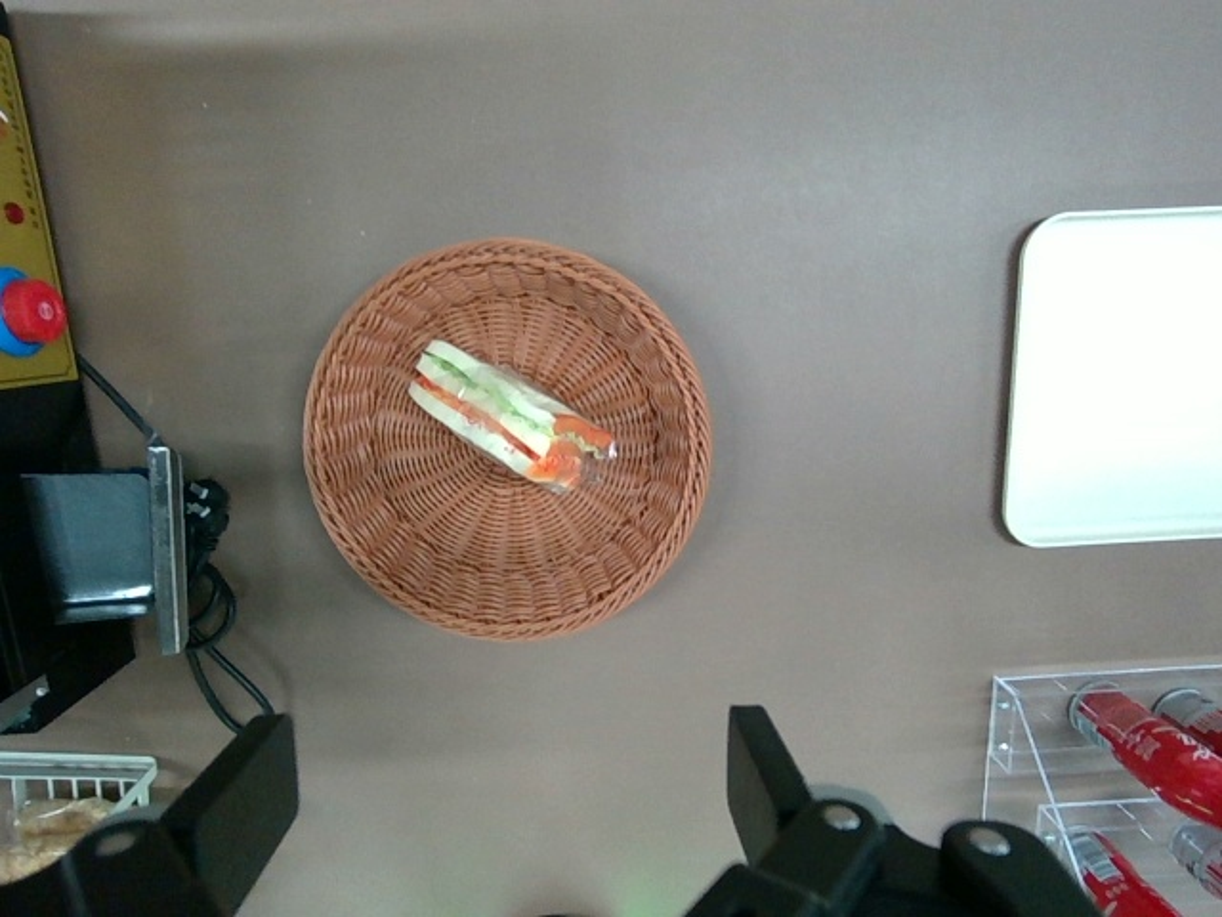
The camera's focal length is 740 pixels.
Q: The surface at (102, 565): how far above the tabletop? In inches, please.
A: Its height is 3 inches.
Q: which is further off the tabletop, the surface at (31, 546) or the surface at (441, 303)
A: The surface at (31, 546) is higher.
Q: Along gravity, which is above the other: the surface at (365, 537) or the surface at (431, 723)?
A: The surface at (365, 537) is higher.
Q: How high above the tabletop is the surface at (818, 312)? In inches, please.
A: Its height is 0 inches.
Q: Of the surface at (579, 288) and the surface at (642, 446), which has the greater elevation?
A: It's the surface at (579, 288).
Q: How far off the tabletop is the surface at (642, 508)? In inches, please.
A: It's 1 inch up.
